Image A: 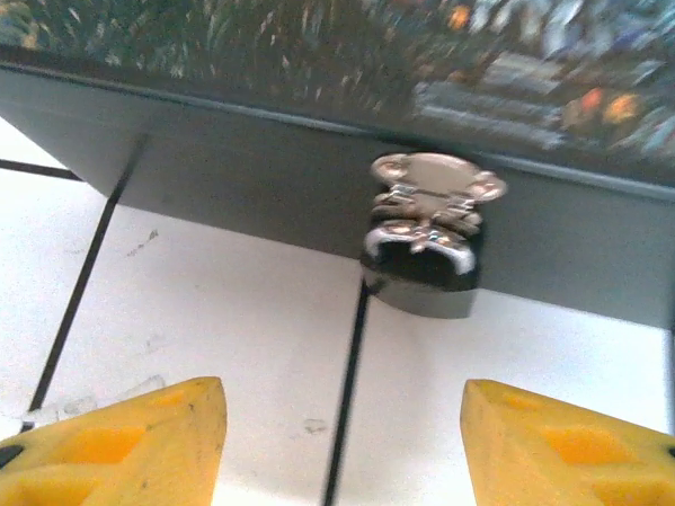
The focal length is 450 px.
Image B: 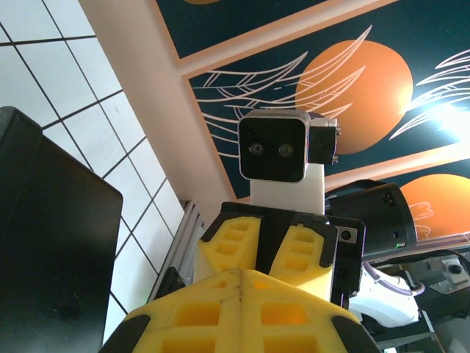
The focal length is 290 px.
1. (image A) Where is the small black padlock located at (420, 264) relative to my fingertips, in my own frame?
right by 1.8 cm, then up by 2.0 cm, then forward by 2.2 cm
